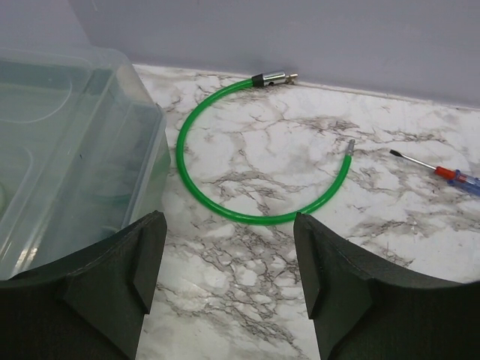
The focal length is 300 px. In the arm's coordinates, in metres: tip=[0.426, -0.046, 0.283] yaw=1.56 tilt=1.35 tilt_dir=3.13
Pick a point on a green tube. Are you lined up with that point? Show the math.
Green tube: pixel (237, 217)
Going straight down, the gripper lands at: (232, 290)
Error right in the image ≈ 0.005 m
Error up in the image ≈ 0.098 m
Image right, in the arm's axes = (cos(yaw), sin(yaw)) = (cos(1.56), sin(1.56)) = (0.011, 1.000)
Image up, in the arm's axes = (-sin(yaw), cos(yaw)) = (-1.000, 0.011)
Move = error right × image right + error up × image up = 0.005 × (0.011, 1.000) + 0.098 × (-1.000, 0.011) = (-0.098, 0.006) m
New position = tip + move = (0.426, -0.046) + (-0.098, 0.006) = (0.328, -0.040) m
Length of the move = √((-0.098)² + 0.006²) = 0.098 m
Lined up (within 0.02 m)? 0.098 ≥ 0.02, so no
